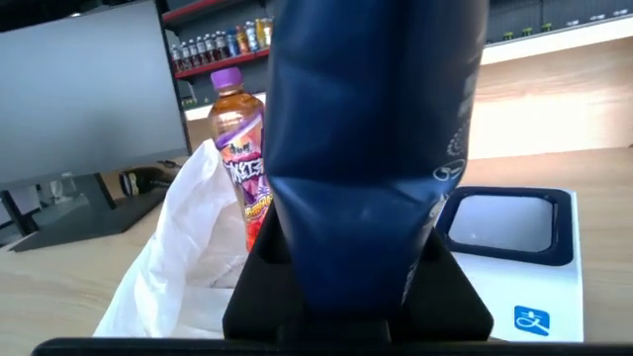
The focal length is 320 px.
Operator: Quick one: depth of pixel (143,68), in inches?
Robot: Pixel (143,68) sits about 22.9 in away.
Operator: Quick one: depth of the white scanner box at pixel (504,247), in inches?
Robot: The white scanner box at pixel (504,247) sits about 8.7 in away.
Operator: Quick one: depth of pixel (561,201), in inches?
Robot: Pixel (561,201) sits about 9.7 in away.
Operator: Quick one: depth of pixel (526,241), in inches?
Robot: Pixel (526,241) sits about 8.7 in away.
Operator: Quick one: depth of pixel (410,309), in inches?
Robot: Pixel (410,309) sits about 2.7 in away.
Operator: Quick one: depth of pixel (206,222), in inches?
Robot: Pixel (206,222) sits about 16.6 in away.
